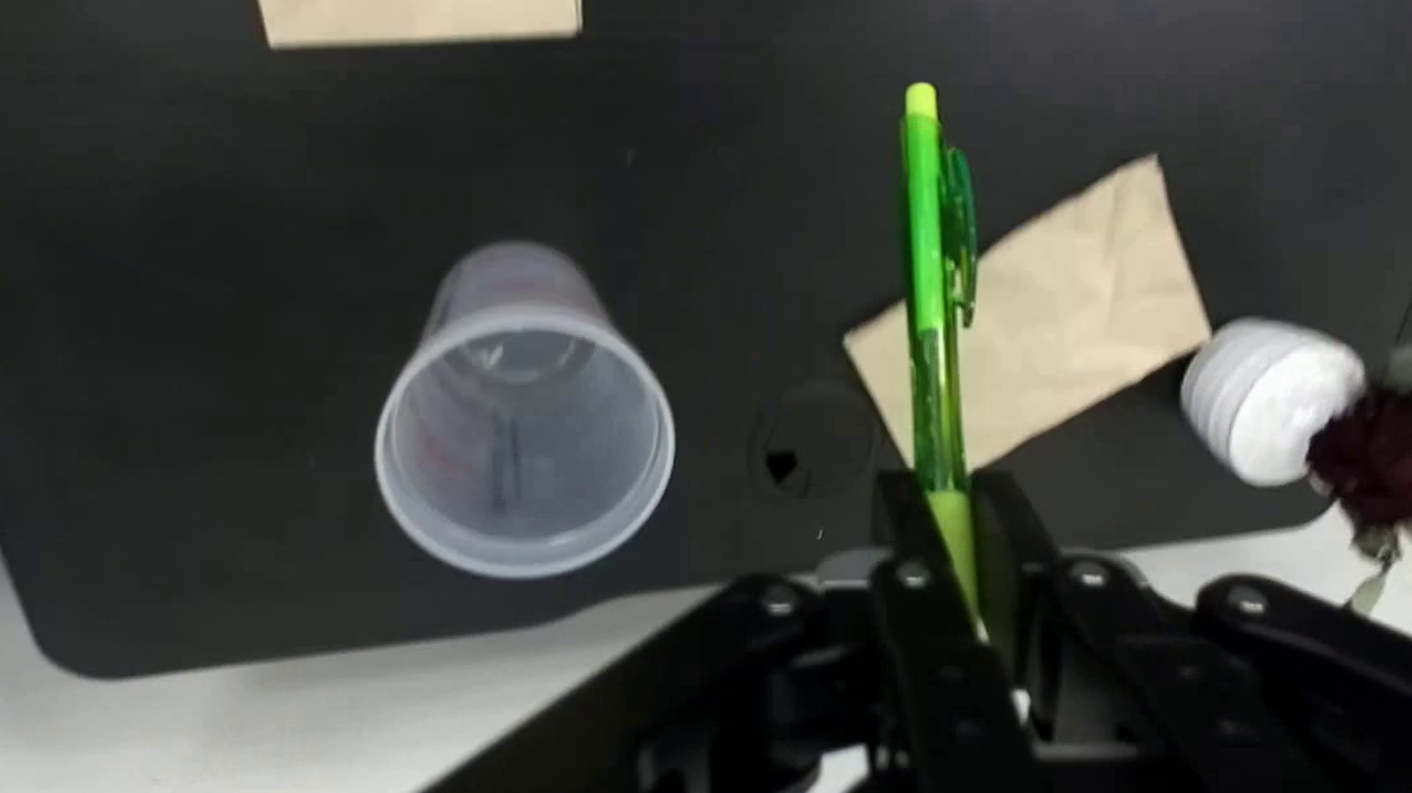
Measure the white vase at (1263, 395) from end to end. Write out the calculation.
Real span ≈ 7.9 cm
Endpoints: (1220, 461), (1307, 329)
Span in the image = √((1307 − 1220)² + (461 − 329)²) = 158 px
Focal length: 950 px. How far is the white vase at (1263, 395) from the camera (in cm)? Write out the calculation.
Distance = focal length × real span ÷ span in the image = 950 × 7.9 ÷ 158 = 47.5 cm
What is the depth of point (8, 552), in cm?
38.4
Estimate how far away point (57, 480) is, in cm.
37.5
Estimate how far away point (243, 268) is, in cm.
35.7
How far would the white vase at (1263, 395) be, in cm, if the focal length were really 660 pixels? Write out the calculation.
Distance = focal length × real span ÷ span in the image = 660 × 7.9 ÷ 158 = 33.0 cm
